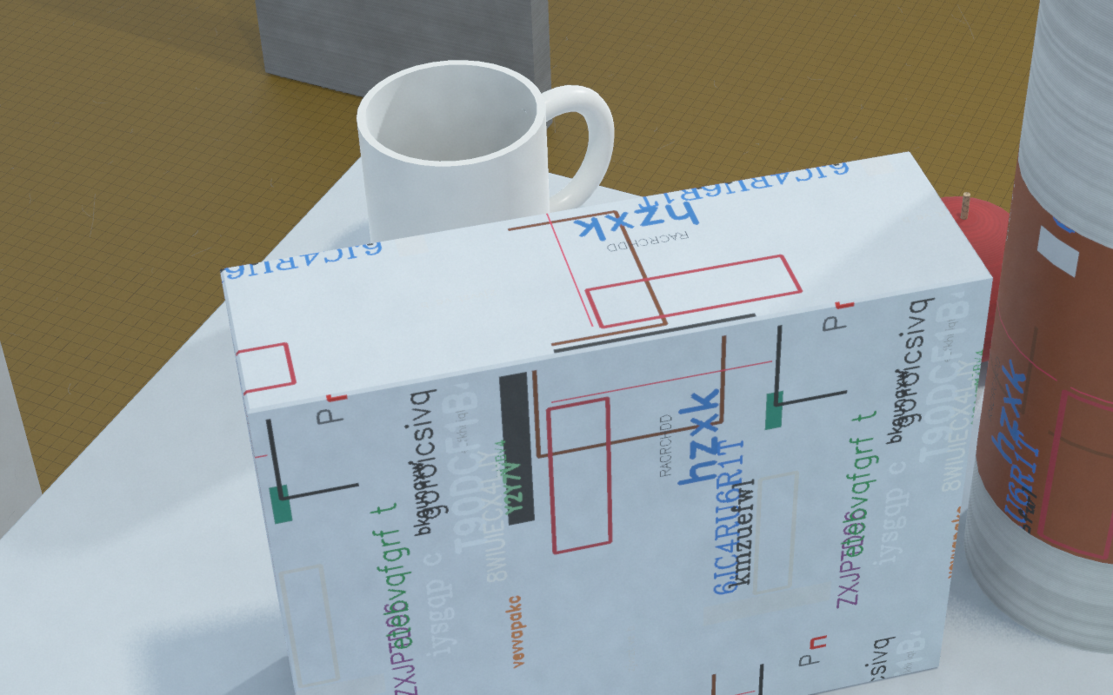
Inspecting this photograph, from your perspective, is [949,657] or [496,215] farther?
[496,215]

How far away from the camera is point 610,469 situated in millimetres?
544

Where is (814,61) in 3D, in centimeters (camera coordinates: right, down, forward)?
(29.5, -32.8, 232.4)

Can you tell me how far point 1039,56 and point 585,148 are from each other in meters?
1.67

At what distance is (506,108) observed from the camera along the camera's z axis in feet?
2.49

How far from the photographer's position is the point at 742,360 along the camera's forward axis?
53.0 cm

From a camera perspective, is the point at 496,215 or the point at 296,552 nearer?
the point at 296,552

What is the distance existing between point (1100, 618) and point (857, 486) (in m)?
0.11

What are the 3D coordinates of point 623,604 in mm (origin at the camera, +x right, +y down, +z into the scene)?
(19, 73, 579)

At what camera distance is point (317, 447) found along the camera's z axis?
514mm

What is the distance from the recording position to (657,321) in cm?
52.2

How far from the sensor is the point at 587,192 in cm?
78.8

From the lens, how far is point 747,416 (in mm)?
543

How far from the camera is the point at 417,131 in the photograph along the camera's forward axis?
769mm

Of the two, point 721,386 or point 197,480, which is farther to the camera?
point 197,480

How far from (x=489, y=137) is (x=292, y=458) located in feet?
0.93

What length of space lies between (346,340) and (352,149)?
5.643 ft
